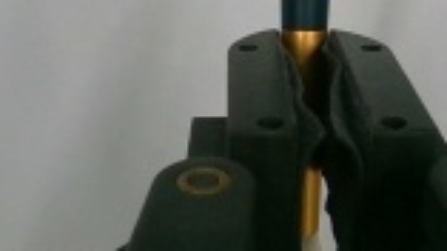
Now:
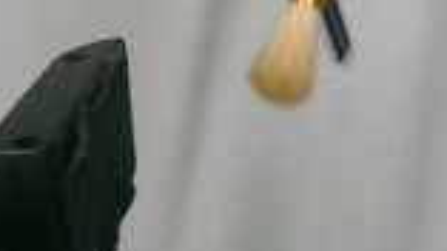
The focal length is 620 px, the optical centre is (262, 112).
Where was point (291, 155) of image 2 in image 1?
out of view
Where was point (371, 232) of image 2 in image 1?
out of view
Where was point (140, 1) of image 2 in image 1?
out of view
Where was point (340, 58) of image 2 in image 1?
out of view
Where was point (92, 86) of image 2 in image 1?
on the gripper
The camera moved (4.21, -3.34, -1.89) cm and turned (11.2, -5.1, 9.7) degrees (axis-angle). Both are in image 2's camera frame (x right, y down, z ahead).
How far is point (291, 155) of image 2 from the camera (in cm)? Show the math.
Same point in image 1: out of view, so can't triangulate
Depth ≈ 19.4 cm
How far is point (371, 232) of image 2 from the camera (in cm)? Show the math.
Same point in image 1: out of view, so can't triangulate
Depth ≈ 19.0 cm
